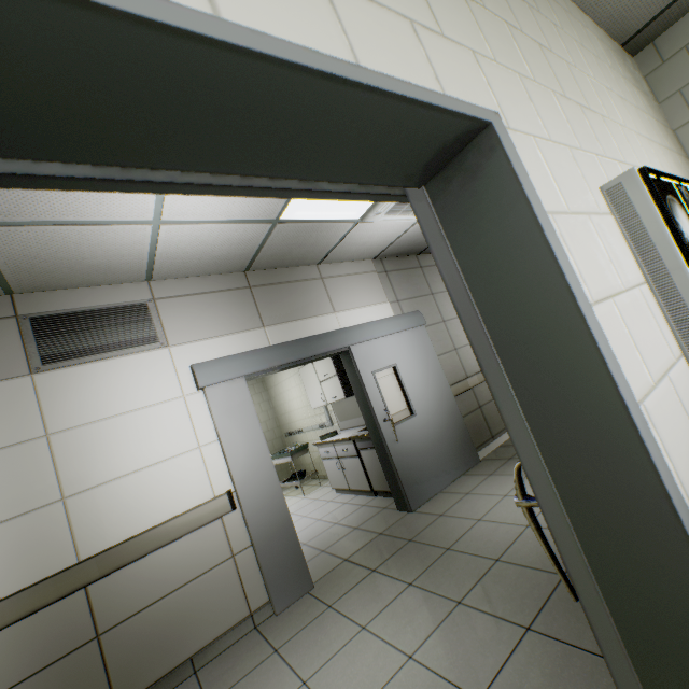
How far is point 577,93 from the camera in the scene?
142cm

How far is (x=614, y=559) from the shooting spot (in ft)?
2.68

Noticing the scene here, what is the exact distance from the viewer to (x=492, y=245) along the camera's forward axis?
2.89 feet

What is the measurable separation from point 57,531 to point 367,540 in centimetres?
279

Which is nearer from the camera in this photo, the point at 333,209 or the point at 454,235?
the point at 454,235

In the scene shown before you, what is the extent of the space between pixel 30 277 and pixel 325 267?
297 cm

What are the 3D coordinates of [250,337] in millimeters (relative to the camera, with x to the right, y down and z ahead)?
(-1031, -77, 3770)

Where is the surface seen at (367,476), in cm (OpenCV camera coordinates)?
(35, 197, 516)

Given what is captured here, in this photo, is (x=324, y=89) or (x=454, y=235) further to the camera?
(x=454, y=235)

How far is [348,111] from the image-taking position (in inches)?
24.7

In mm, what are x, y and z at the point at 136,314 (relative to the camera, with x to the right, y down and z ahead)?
(-1956, -278, 3234)

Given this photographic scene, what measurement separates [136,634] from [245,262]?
3.31 meters

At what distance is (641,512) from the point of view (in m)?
0.75

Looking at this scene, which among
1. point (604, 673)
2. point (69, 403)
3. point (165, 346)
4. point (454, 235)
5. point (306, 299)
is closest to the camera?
point (454, 235)

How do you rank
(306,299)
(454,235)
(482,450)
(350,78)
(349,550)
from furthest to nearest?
(482,450)
(306,299)
(349,550)
(454,235)
(350,78)

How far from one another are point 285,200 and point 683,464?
2.89 metres

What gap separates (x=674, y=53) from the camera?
8.48 ft

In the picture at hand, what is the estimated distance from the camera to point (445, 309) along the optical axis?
5.70m

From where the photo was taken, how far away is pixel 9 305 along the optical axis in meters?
2.78

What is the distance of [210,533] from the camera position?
119 inches

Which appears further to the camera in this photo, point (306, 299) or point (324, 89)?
point (306, 299)

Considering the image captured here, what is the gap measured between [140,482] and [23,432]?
91 centimetres

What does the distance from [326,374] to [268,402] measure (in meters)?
3.73
